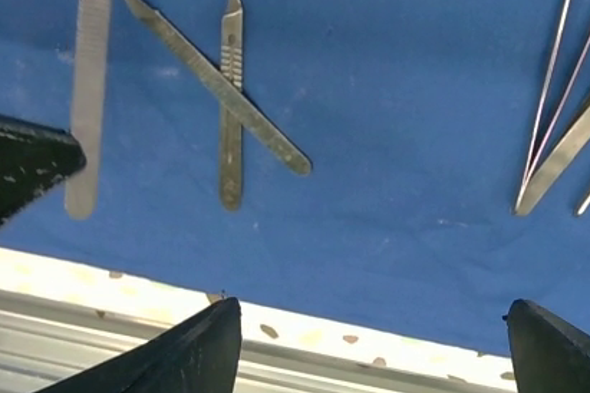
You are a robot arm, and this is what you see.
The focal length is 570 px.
The separation between the fingertips and the blue cloth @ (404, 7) measures 124 mm.
